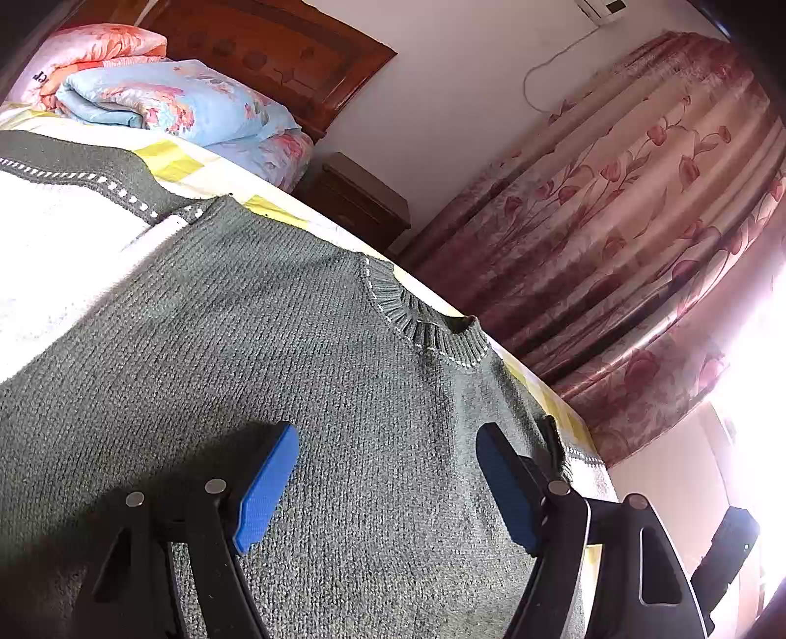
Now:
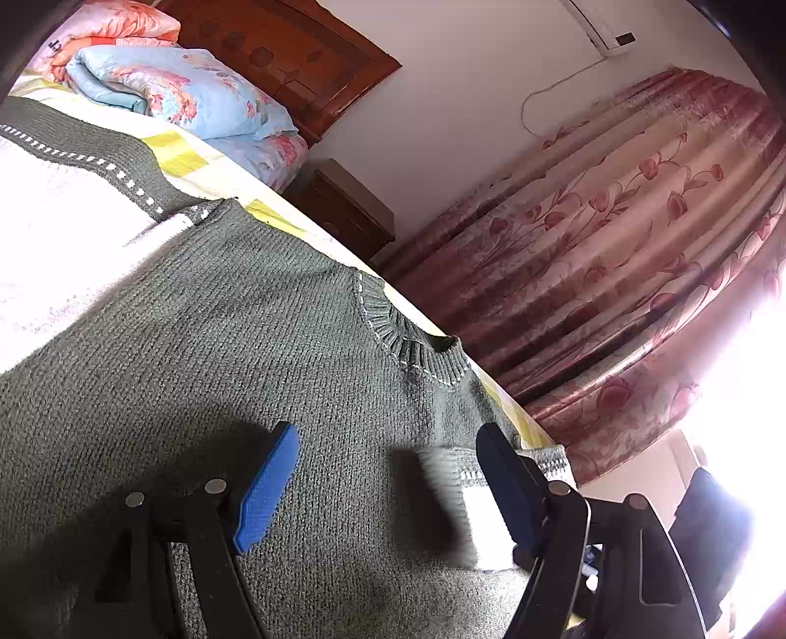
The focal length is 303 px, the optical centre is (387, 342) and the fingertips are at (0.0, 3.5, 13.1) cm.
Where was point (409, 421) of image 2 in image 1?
[426, 406]
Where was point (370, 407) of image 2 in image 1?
[382, 393]
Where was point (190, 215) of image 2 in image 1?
[184, 215]
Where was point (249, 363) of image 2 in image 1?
[250, 355]
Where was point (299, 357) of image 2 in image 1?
[303, 345]
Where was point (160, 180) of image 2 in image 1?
[153, 186]
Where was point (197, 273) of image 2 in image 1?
[193, 270]
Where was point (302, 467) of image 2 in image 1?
[307, 458]
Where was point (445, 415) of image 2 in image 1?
[466, 398]
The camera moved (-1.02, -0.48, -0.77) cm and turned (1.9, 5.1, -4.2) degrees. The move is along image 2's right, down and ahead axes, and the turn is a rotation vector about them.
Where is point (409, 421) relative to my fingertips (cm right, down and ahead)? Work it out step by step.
In image 1: (426, 406)
Lens distortion: small
Corrected for the turn = (426, 406) rotated by (-1.9, -5.1, 4.2) degrees = (394, 418)
Disparity in x = 394 - 409 = -15 px
Pixels from centre = 394 - 387 = 7 px
Depth = (focal length * move right - pixels from centre * move ahead) / disparity = (303 * (-1.02) - 7 * (-0.77)) / (-15) = (-309.06 - (-5.39)) / (-15) = -303.67 / (-15) = 20.2 cm
Right of the camera: about 1.6 cm
Down from the camera: about 5.5 cm
Offset = (right, down, depth) - fingertips = (1.6, 5.5, 20.2) - (0.0, 3.5, 13.1) = (1.6, 2.0, 7.1) cm
Between the fingers? no
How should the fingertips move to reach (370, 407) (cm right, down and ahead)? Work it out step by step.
In image 1: (382, 393)
Lens distortion: small
Corrected for the turn = (382, 393) rotated by (-1.9, -5.1, 4.2) degrees = (351, 402)
Disparity in x = 351 - 370 = -19 px
Pixels from centre = 351 - 387 = -36 px
Depth = (focal length * move right - pixels from centre * move ahead) / disparity = (303 * (-1.02) - (-36) * (-0.77)) / (-19) = (-309.06 - 27.72) / (-19) = -336.78 / (-19) = 17.7 cm
Right of the camera = (x - centre x) * depth / focal length = (370 - 387) * 17.7 / 303 = -1.0 cm
Down from the camera = (y - centre y) * depth / focal length = (407 - 342) * 17.7 / 303 = 3.8 cm
Offset = (right, down, depth) - fingertips = (-1.0, 3.8, 17.7) - (0.0, 3.5, 13.1) = (-1.0, 0.3, 4.6) cm
Between the fingers? no
